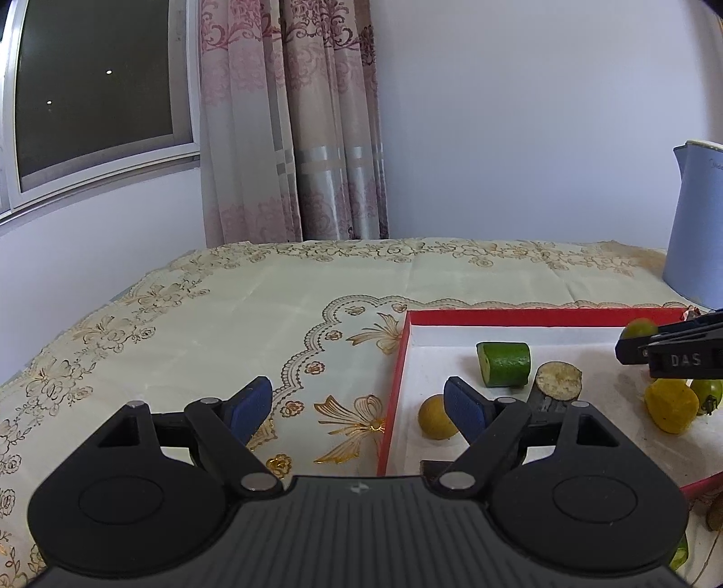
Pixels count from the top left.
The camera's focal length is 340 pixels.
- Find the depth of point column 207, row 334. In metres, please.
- 0.346 m
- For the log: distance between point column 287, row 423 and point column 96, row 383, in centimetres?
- 22.5 cm
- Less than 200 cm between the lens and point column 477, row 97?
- yes
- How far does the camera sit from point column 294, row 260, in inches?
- 20.9 in
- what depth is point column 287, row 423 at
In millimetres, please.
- 226 mm
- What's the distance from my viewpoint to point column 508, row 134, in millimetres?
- 966 mm
